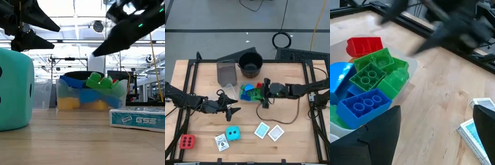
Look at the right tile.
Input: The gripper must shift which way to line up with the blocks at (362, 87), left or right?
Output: left
